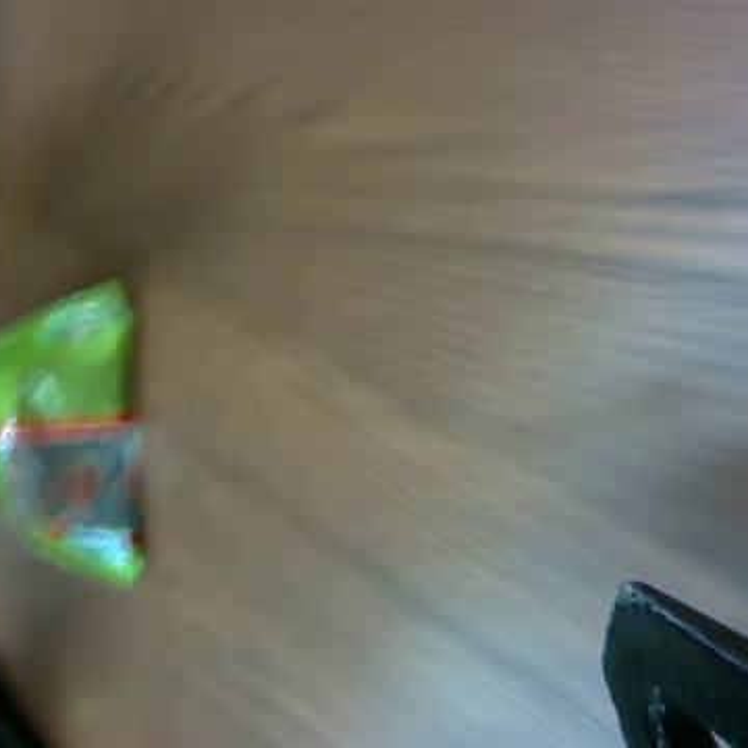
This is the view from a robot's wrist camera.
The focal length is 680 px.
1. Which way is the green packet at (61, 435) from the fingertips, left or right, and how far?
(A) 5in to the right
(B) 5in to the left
B
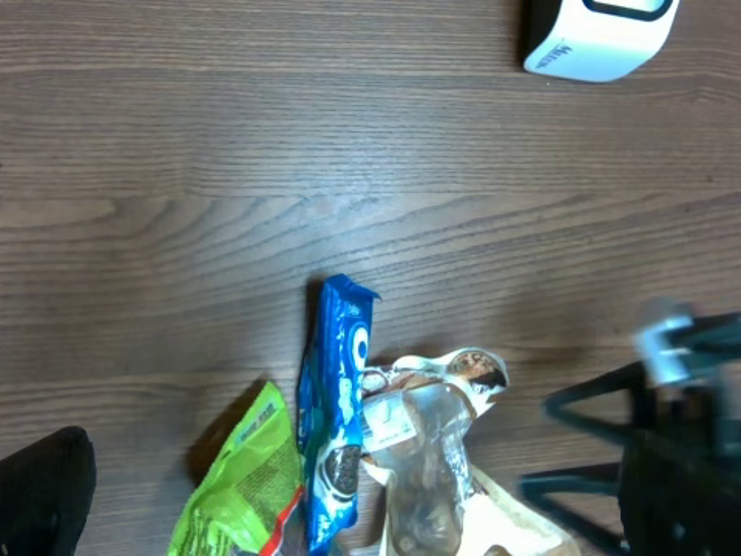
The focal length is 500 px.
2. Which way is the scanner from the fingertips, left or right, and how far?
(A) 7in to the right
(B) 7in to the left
A
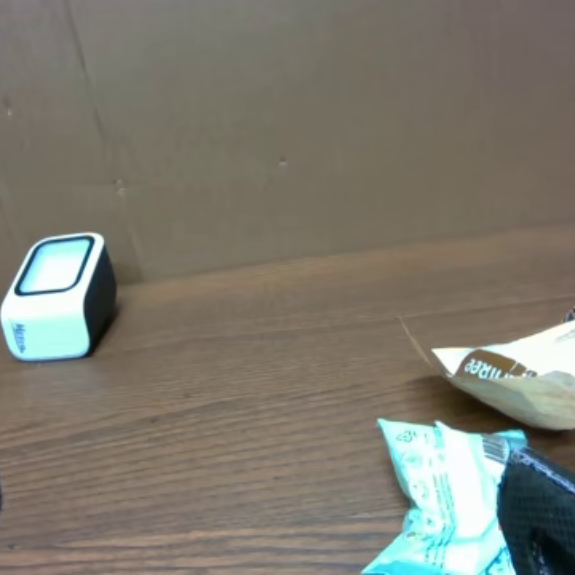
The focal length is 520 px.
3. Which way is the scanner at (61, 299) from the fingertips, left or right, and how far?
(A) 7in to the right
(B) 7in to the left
B
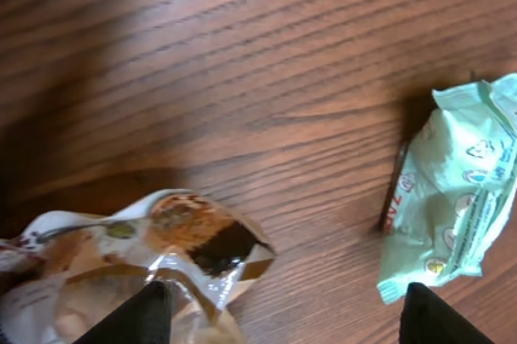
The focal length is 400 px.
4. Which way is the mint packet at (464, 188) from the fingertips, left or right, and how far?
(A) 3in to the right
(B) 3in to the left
A
